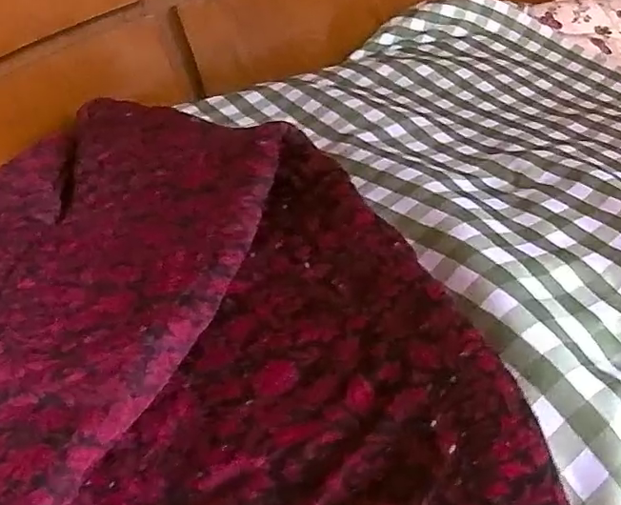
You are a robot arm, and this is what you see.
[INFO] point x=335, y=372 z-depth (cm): 21.8
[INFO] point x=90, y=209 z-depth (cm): 38.2
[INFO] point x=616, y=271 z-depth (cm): 28.9
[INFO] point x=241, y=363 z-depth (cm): 23.5
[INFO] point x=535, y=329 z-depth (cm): 24.3
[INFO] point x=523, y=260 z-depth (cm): 29.4
